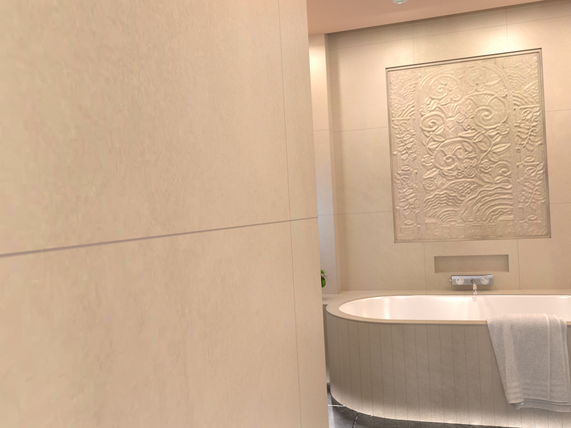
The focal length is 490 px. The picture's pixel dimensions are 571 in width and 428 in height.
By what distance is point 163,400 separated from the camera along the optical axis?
0.39 m

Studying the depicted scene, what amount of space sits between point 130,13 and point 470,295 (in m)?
3.46

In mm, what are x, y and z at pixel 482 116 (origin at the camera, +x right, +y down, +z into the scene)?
(1425, -708, 3576)

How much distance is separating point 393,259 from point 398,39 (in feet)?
5.43

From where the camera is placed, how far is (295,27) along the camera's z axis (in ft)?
2.85

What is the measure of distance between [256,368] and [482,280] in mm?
3281

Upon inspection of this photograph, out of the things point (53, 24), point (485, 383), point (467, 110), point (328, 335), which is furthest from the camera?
point (467, 110)

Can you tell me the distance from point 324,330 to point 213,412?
2.97 meters

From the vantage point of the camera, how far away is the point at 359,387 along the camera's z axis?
284 cm

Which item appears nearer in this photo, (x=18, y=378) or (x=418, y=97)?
(x=18, y=378)

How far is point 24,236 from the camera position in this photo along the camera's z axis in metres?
0.26

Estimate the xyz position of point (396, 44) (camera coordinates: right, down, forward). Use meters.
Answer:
(0.83, -1.27, 3.71)

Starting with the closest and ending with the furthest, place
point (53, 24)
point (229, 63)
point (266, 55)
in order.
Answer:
1. point (53, 24)
2. point (229, 63)
3. point (266, 55)

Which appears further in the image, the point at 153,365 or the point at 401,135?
the point at 401,135

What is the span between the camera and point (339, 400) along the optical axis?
9.81ft

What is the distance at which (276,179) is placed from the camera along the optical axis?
715mm

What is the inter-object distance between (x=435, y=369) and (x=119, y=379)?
2.60 m

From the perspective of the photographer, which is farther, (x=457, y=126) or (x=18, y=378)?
(x=457, y=126)

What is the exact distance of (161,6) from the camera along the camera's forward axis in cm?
42

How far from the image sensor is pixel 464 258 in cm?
364

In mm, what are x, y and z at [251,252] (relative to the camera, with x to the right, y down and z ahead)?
(-41, 47, 598)

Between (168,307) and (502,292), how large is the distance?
137 inches

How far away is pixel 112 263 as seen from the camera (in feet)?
1.10
